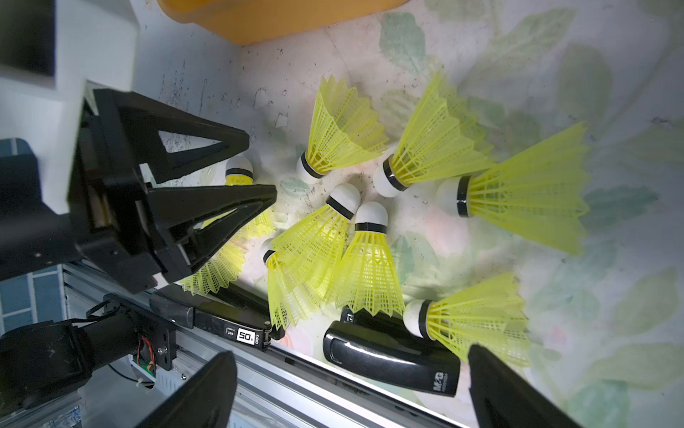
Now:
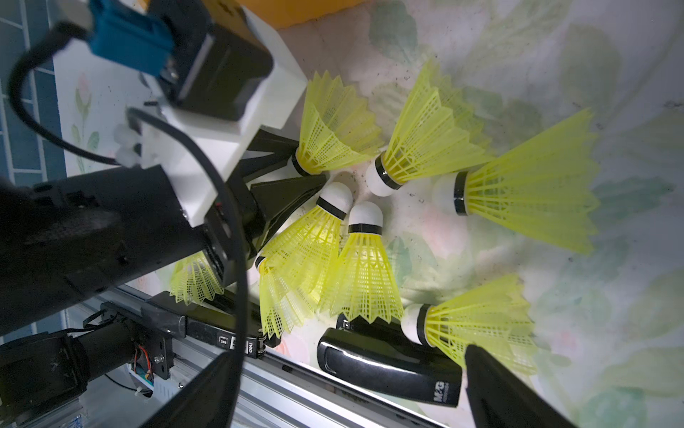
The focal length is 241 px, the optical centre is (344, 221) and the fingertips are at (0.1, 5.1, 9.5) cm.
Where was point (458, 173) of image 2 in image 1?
[461, 177]
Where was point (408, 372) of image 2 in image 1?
[409, 363]
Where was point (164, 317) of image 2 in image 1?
[172, 308]
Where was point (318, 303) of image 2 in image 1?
[324, 297]
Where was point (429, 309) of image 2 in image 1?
[430, 304]
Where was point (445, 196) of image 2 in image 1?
[448, 199]
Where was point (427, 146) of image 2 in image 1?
[434, 151]
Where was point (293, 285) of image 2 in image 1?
[302, 280]
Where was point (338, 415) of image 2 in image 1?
[340, 406]
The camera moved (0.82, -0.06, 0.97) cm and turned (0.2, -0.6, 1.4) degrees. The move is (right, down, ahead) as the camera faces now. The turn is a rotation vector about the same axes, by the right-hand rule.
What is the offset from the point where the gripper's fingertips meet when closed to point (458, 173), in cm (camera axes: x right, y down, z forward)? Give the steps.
Match in image 1: (461, 177)
Lens distortion: small
Without the rotation = (461, 177) rotated by (-0.2, 0.6, -1.4) degrees = (463, 175)
Shift in x = 463 - 458 = 5 px, too small to triangulate
Depth by eye: about 15.7 cm
Right of the camera: about 7.4 cm
Down from the camera: about -2.9 cm
Offset = (right, down, depth) - fingertips = (7.4, -2.9, 15.7) - (0.1, 5.1, 9.5) = (7.3, -8.0, 6.2) cm
Is that point where the fingertips would close? no
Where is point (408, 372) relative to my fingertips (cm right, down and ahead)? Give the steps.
Match in image 1: (409, 363)
Lens distortion: small
Without the rotation = (409, 363) rotated by (-0.2, 0.6, -1.4) degrees = (415, 363)
Shift in y = 363 - 372 = -9 px, too small to triangulate
Depth by eye: about 16.4 cm
Right of the camera: about 4.3 cm
Down from the camera: about 9.6 cm
Offset = (right, down, depth) - fingertips = (4.3, 9.6, 16.4) - (0.1, 5.1, 9.5) = (4.2, 4.5, 6.9) cm
Is that point where the fingertips would close? no
